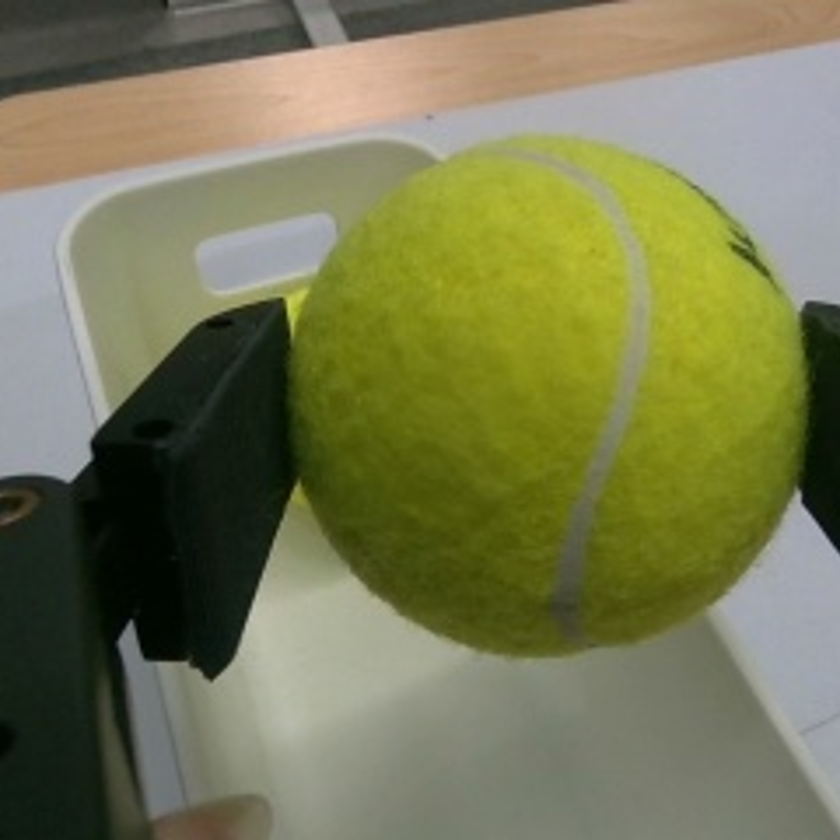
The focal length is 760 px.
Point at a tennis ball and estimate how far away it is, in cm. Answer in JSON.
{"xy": [547, 383], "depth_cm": 6.6}
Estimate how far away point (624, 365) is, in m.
0.066
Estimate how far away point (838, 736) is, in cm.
22.2
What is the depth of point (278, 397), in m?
0.093
